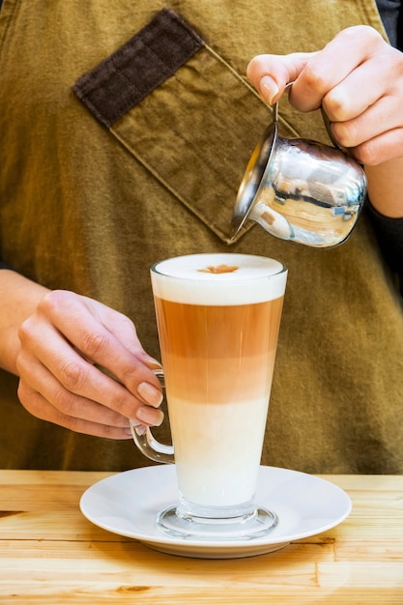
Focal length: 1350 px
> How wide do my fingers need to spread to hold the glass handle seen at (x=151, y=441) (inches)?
roughly 0.9 in
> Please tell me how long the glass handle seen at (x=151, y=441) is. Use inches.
roughly 2.1 in
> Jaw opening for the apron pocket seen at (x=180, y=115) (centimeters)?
roughly 8.7 cm
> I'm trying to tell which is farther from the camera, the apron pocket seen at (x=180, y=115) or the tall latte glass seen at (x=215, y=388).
the apron pocket
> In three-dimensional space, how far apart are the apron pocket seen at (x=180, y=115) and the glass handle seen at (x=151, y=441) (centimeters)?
roughly 22.9 cm
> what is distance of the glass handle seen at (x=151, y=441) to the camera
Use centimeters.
roughly 79.2 cm
